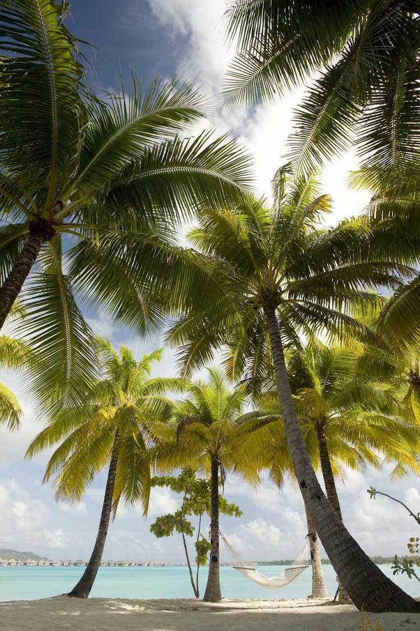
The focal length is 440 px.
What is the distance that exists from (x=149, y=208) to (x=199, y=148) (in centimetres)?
114

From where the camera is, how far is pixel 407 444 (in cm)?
1407

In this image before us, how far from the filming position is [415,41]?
18.3 feet

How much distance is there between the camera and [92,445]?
13320 millimetres

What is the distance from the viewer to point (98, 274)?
6.68 m

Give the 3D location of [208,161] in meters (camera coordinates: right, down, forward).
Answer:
(-0.02, -2.29, 6.55)

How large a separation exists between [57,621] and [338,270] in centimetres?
788

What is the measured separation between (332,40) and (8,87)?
4100 millimetres

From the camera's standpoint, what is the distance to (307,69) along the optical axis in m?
6.29

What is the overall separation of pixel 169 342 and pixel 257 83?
18.5 feet

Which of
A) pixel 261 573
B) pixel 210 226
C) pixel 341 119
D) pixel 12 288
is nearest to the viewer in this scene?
pixel 12 288

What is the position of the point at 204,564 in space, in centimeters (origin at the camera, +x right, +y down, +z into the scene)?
(-20, 836, 1484)

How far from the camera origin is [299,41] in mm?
6055

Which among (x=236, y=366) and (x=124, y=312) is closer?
(x=124, y=312)

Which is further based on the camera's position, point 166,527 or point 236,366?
point 166,527

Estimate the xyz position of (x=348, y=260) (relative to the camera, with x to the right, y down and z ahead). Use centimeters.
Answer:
(272, -107, 868)

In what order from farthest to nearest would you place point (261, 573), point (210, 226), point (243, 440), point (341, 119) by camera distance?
point (261, 573) > point (243, 440) > point (210, 226) > point (341, 119)

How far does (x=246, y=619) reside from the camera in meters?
7.77

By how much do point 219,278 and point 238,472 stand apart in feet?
28.6

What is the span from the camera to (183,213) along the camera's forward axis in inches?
271

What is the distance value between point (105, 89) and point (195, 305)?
10.8 ft

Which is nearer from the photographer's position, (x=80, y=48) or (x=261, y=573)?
(x=80, y=48)

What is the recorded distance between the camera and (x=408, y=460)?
42.5 ft
